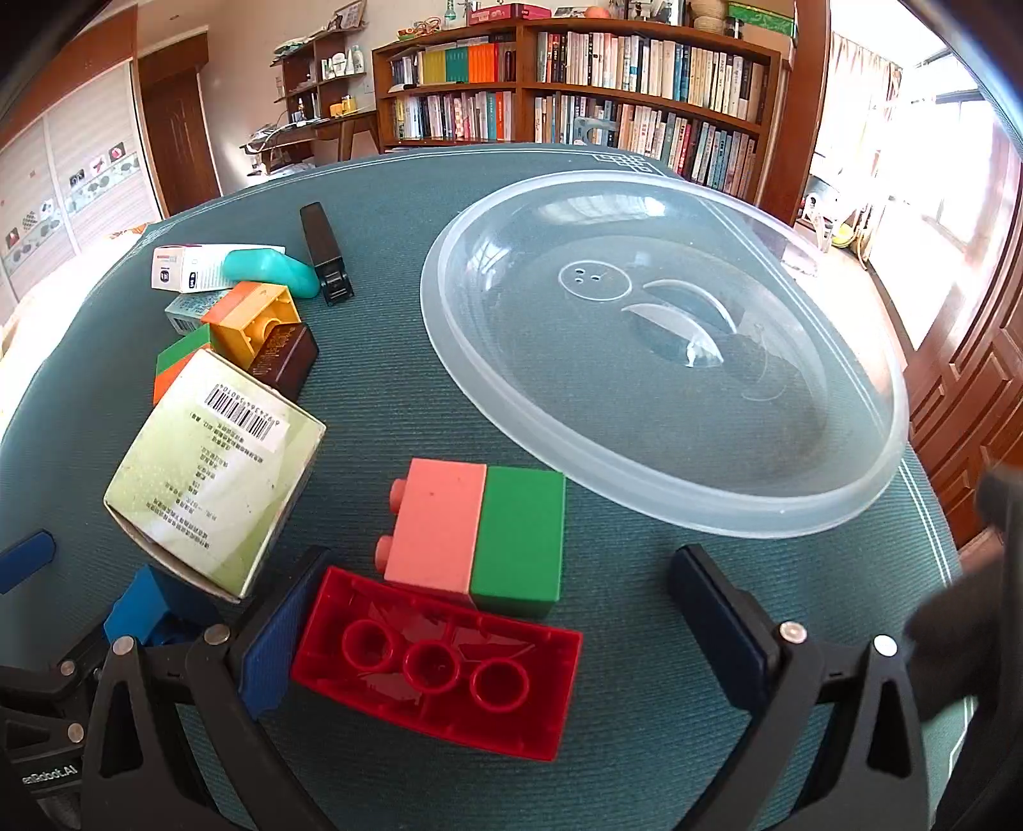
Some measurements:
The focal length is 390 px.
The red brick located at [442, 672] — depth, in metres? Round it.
Roughly 0.07 metres.
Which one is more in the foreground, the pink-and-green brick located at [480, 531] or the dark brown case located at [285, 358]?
The pink-and-green brick.
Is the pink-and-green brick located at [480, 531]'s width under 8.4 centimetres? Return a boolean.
True
